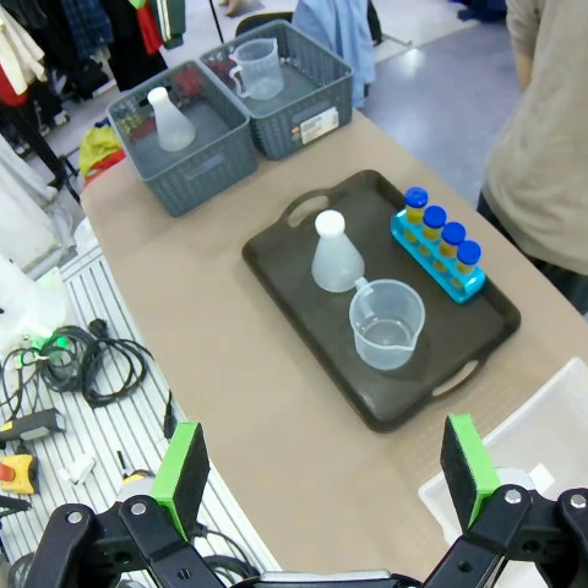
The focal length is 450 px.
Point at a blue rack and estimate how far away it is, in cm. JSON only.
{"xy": [471, 282], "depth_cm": 62.5}
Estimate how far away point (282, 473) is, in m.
0.598
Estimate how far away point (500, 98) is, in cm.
214.1
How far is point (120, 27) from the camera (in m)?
1.404
